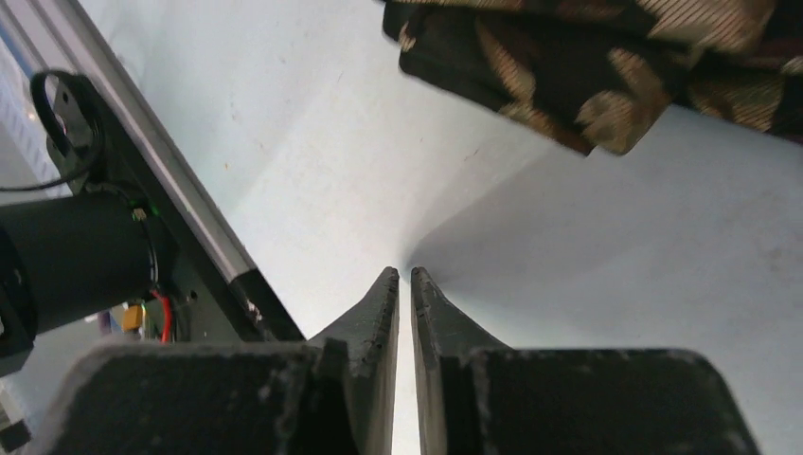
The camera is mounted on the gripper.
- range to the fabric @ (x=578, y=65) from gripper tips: 3.7 inches
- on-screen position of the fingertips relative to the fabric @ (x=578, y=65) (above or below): below
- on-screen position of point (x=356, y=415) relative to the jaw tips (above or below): below
